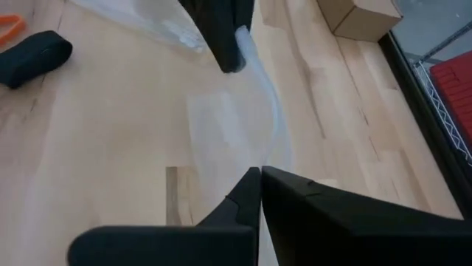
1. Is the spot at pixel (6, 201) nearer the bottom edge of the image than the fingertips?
yes
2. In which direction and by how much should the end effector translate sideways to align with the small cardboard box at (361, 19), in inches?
right by 7.1 inches
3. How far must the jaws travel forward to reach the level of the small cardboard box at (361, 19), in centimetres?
about 30.5 centimetres
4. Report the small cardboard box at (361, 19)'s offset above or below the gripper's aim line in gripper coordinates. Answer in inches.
up by 3.6 inches
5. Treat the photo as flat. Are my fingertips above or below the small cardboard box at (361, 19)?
below
